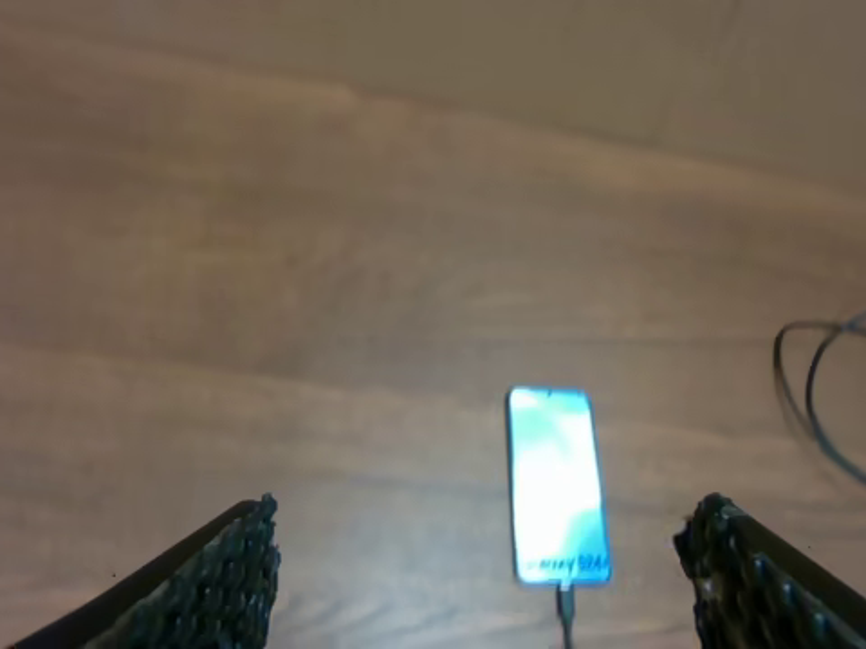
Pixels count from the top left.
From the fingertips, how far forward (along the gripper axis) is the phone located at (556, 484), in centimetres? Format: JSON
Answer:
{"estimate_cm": 30.5}
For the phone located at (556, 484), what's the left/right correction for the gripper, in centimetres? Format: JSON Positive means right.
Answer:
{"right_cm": 7.7}
